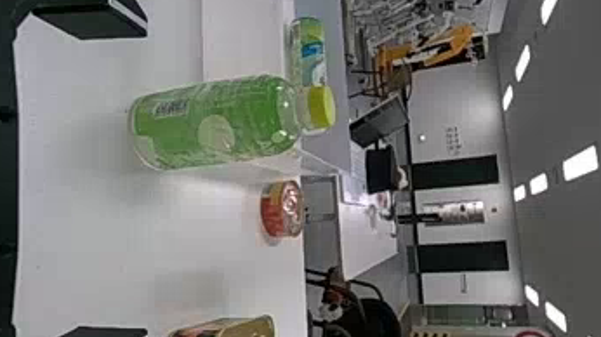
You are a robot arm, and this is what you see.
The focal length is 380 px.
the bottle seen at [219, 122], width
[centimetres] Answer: Somewhere near 5.9 cm.
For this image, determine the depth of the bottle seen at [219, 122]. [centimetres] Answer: About 26.3 cm.
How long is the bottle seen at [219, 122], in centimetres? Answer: I'd say 15.2 cm.
